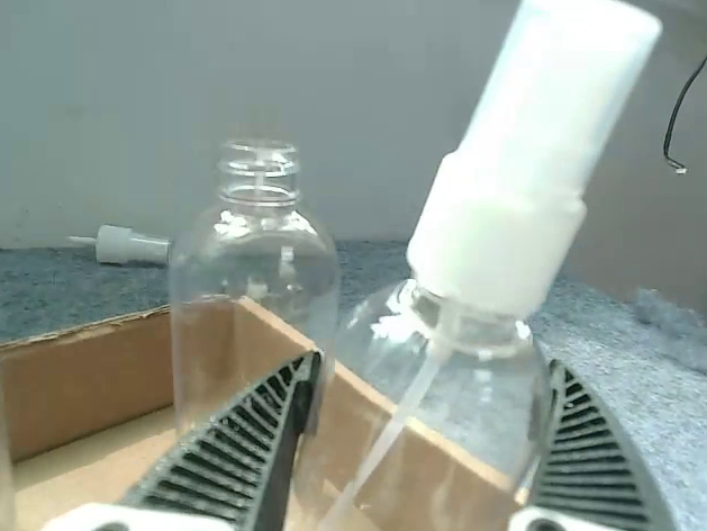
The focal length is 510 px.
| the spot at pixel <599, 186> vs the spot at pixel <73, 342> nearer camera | The spot at pixel <73, 342> |
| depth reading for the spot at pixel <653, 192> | 0.58 m |
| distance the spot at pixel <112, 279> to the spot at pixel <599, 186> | 0.47 m |
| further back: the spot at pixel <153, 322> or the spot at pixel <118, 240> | The spot at pixel <118, 240> |
